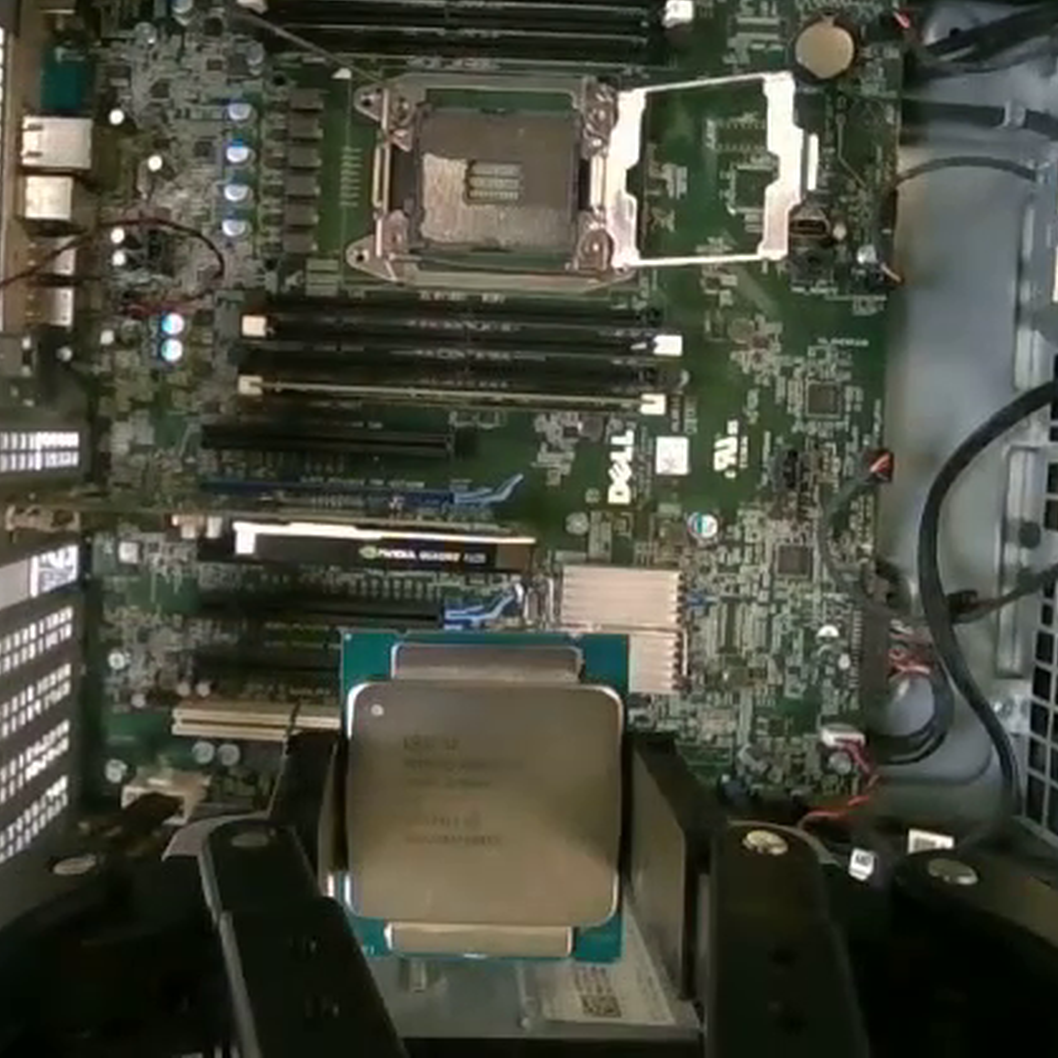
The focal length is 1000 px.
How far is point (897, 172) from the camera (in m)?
0.35
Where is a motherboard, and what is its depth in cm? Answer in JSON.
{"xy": [486, 301], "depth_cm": 35.7}
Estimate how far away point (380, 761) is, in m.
0.16
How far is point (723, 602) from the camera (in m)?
0.36
